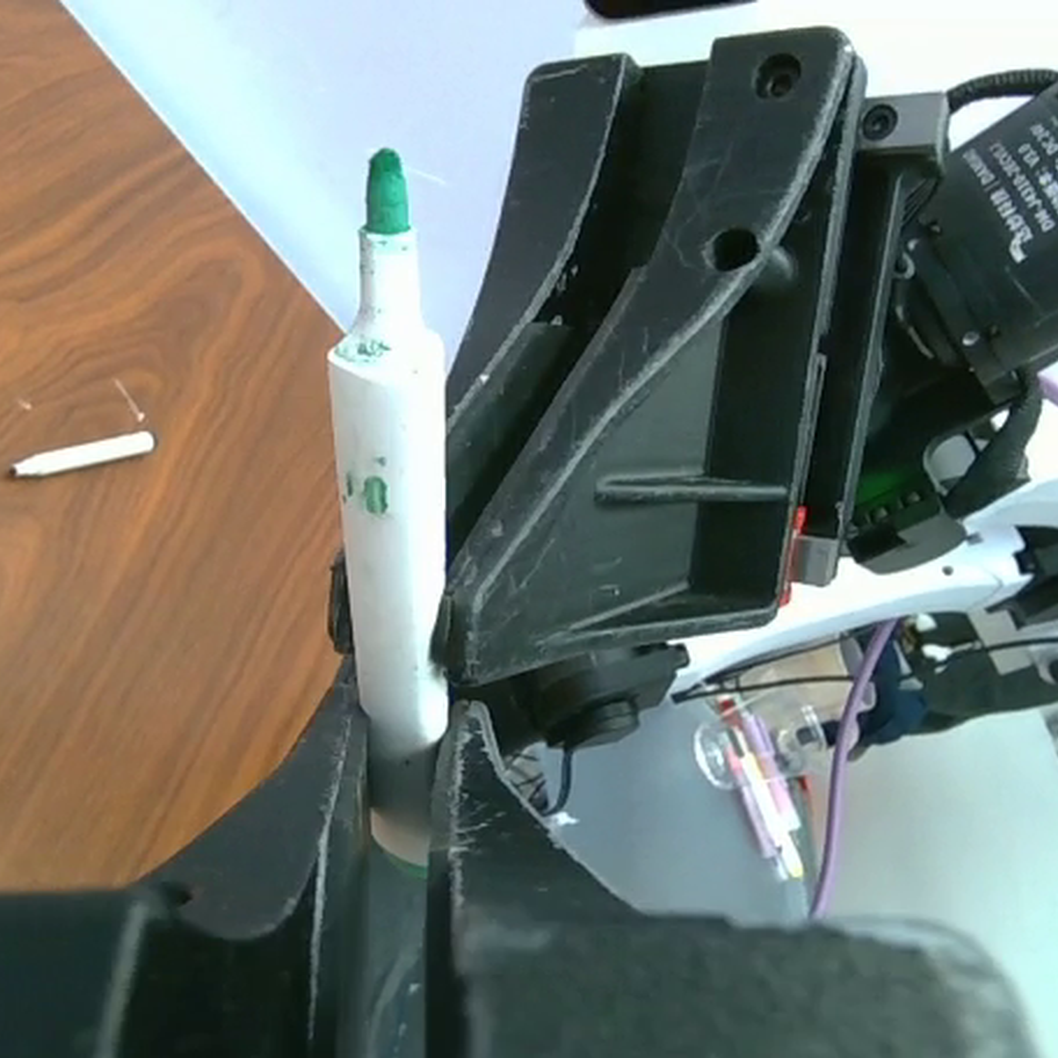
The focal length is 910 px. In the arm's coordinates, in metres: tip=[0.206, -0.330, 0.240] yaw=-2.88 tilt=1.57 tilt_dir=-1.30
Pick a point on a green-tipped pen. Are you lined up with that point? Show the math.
Green-tipped pen: at (390, 462)
Going straight down, the gripper lands at: (410, 713)
Gap right in the image ≈ -0.047 m
Gap up in the image ≈ -0.009 m (as if seen from straight overhead; perspective puts the point's pixel above the landing spot)
Image right, in the arm's axes = (cos(yaw), sin(yaw)) = (cos(-2.88), sin(-2.88)) = (-0.966, -0.259)
Image up, in the arm's axes = (-sin(yaw), cos(yaw)) = (0.259, -0.966)
Move = gap right × image right + gap up × image up = -0.047 × (-0.966, -0.259) + (-0.009) × (0.259, -0.966) = (0.043, 0.021) m
Target = tip + move = (0.206, -0.330) + (0.043, 0.021) = (0.249, -0.309) m
Length of the move = √(0.043² + 0.021²) = 0.048 m
Lined up (within 0.02 m)? 0.048 ≥ 0.02, so no
